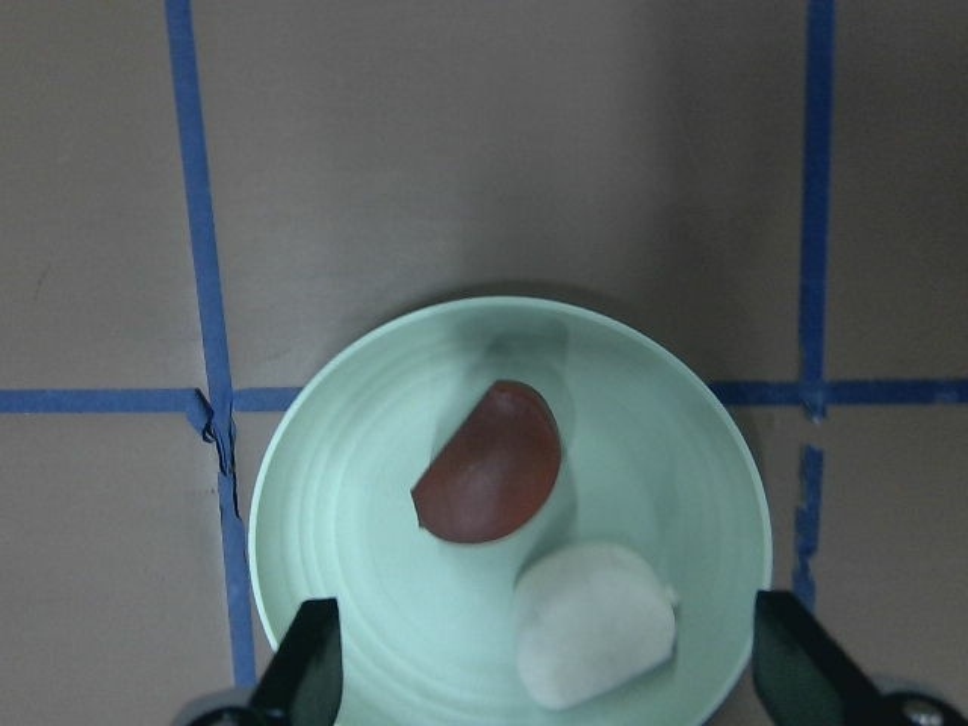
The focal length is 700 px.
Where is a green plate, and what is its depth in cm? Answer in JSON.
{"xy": [660, 480], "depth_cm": 27.9}
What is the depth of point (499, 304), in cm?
25.3
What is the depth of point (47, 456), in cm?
29.7
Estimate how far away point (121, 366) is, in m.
0.289
